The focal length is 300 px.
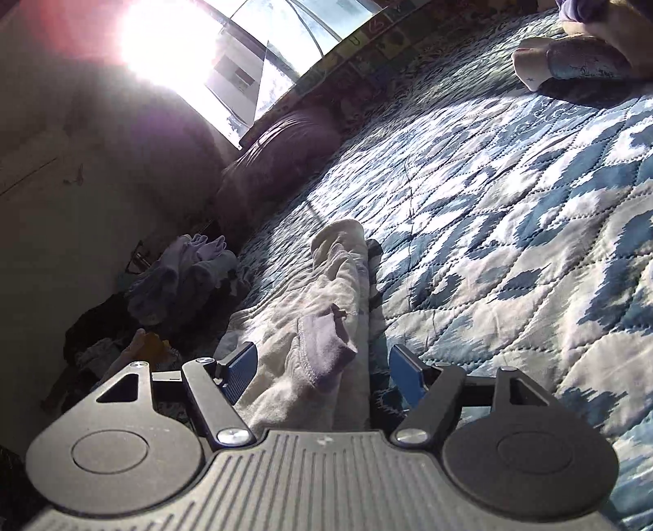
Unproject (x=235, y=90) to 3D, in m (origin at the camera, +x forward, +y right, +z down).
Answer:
(1.588, -0.537, -1.155)

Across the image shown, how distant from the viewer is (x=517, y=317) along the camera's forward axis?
0.452ft

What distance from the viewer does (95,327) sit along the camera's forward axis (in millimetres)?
1243

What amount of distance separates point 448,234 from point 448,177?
0.110m

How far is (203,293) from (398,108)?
2.999 feet

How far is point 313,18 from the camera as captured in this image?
3.902ft

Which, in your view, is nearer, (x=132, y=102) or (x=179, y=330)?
(x=179, y=330)

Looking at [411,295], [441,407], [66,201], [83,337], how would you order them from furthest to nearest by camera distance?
[66,201] > [83,337] > [411,295] > [441,407]

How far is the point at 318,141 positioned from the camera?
3.958 ft

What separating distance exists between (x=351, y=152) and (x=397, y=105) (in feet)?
1.141

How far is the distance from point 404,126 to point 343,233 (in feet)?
1.591

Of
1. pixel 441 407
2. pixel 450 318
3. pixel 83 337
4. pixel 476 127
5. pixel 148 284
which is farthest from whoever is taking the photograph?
pixel 83 337

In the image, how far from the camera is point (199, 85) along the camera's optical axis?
1.584 meters

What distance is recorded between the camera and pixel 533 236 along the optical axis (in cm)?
16.3

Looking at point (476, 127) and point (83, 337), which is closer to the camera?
point (476, 127)

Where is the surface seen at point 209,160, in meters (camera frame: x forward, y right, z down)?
(1.909, -0.781, -0.801)

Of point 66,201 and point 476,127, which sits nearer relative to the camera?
point 476,127

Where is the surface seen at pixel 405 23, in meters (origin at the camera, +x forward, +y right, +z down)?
(1.116, 0.429, -1.293)

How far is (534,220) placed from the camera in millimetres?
170

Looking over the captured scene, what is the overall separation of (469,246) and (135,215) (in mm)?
2355

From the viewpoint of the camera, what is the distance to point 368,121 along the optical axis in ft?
4.184

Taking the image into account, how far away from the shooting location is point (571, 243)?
13.0 cm

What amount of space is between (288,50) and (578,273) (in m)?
1.802
